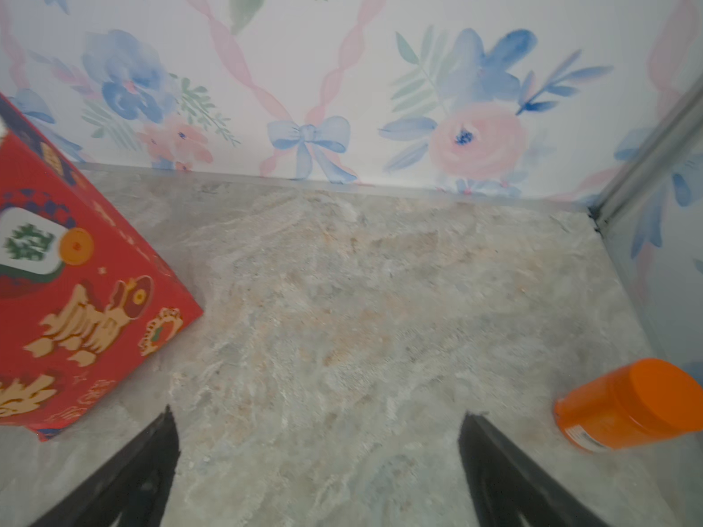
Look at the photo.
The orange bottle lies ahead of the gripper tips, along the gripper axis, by four inches.
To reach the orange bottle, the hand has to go right.
